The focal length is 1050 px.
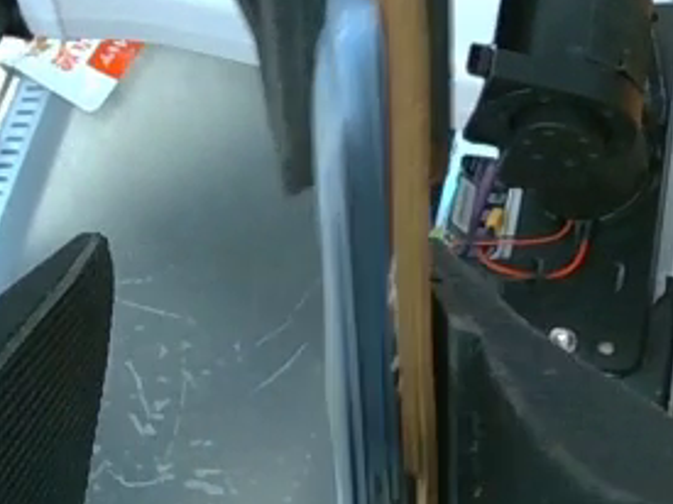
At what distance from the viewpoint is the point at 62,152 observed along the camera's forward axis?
738mm

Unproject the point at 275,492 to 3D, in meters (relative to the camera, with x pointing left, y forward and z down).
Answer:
(0.032, 0.551, 0.120)

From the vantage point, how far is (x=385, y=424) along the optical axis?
0.12 meters

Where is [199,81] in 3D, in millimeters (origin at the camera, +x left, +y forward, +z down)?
(93, 698, -115)

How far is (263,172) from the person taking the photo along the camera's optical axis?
25.27 inches

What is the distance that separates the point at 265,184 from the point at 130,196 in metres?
0.10

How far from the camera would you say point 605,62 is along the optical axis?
0.41 meters

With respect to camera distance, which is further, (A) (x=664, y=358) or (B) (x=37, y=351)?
(A) (x=664, y=358)

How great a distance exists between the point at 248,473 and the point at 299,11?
45.2 centimetres

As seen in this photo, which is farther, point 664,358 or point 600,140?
point 664,358

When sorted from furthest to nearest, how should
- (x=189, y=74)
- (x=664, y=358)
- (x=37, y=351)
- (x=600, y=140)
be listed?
(x=189, y=74), (x=664, y=358), (x=600, y=140), (x=37, y=351)

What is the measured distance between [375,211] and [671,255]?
424 millimetres

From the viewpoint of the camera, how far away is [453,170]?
1.879 ft

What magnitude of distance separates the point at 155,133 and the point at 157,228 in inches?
2.95

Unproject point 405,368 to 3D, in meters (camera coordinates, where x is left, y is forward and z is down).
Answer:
(-0.007, 0.117, 0.012)

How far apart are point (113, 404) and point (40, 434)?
527 mm

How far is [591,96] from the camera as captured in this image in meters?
0.40

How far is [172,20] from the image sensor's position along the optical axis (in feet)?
1.38

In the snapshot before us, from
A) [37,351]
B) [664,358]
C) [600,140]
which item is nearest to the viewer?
[37,351]

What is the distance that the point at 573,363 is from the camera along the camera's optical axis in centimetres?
9.9

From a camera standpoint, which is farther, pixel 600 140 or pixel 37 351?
pixel 600 140

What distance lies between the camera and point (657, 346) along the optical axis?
0.49m

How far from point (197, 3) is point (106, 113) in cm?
33.9
